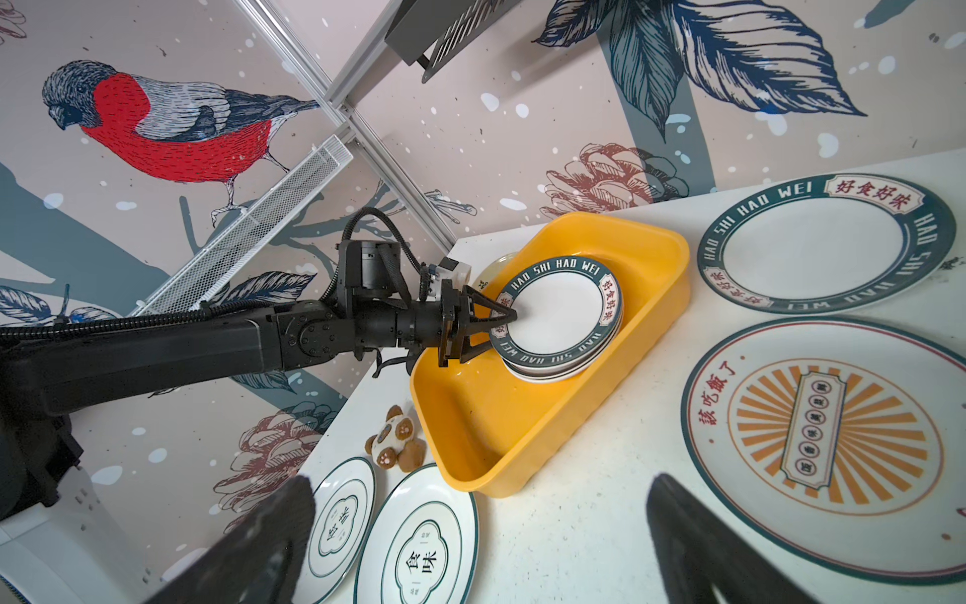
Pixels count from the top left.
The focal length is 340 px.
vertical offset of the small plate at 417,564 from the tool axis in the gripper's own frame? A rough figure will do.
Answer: It's 34 cm down.
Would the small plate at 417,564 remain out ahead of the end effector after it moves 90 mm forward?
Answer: yes
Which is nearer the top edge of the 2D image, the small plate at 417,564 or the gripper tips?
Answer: The gripper tips are nearer the top of the 2D image than the small plate at 417,564.
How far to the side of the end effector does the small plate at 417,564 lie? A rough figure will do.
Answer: Something like 7 cm to the left.
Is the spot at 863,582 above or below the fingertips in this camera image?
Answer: In the camera image, the spot at 863,582 is below the fingertips.
